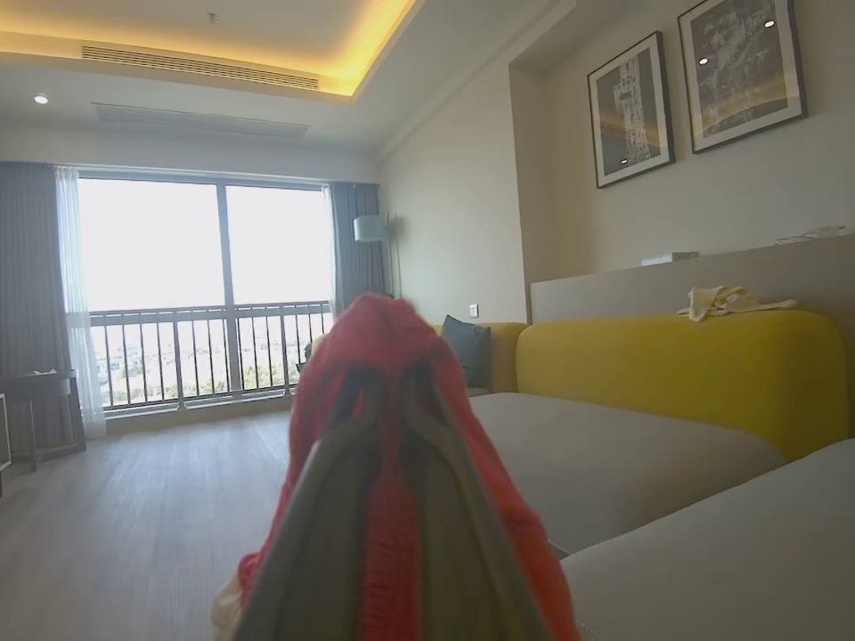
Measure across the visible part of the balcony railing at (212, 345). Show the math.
True size ≈ 72.6 cm
Endpoints: (210, 306), (216, 400)
Apparent size = √((216 − 210)² + (400 − 306)²) = 94 px
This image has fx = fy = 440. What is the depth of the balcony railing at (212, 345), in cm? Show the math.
Distance from the camera = focal length × true size ÷ apparent size = 440 × 72.6 ÷ 94 = 339.8 cm
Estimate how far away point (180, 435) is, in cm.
288.7
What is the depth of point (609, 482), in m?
0.973
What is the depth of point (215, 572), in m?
1.273
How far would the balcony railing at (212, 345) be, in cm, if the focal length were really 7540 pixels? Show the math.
Distance from the camera = focal length × true size ÷ apparent size = 7540 × 72.6 ÷ 94 = 5823.4 cm
